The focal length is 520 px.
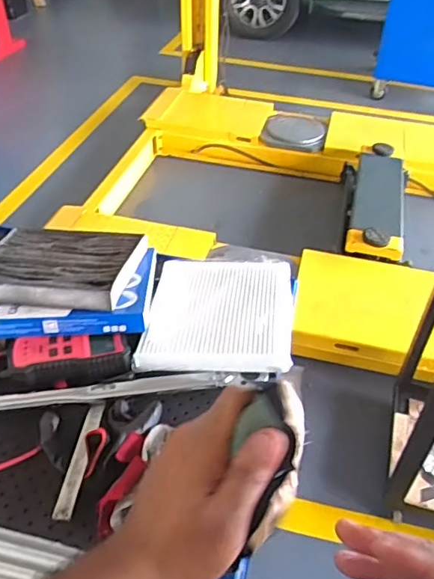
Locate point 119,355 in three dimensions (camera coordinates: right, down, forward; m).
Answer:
(-0.125, 0.085, 0.670)

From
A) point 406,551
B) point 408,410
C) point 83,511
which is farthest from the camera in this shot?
point 408,410

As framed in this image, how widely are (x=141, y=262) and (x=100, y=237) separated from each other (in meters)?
0.081

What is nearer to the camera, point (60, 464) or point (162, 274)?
point (60, 464)

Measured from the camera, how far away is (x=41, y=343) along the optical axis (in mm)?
684

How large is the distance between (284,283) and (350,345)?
1.174 m

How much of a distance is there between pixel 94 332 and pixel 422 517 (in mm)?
1252

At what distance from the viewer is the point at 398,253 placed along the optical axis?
2227 millimetres

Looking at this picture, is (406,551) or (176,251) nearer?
(406,551)

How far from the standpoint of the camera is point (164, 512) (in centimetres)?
31.1

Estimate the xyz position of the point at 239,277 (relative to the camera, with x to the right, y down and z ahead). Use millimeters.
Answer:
(34, -17, 781)

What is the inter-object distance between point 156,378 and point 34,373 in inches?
5.88

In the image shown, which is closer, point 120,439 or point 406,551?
point 406,551

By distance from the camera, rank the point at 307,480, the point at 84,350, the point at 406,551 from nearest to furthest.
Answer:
the point at 406,551 < the point at 84,350 < the point at 307,480

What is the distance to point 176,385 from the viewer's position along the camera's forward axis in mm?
665

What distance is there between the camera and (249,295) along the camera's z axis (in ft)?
2.455

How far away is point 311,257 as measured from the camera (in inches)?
86.81

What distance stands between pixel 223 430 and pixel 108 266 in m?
0.466

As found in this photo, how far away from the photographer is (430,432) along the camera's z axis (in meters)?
1.362

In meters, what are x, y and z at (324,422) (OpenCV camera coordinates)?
(0.414, 0.512, 1.991)

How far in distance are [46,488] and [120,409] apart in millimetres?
115

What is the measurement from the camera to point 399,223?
2339 millimetres

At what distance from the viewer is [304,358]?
6.423 ft
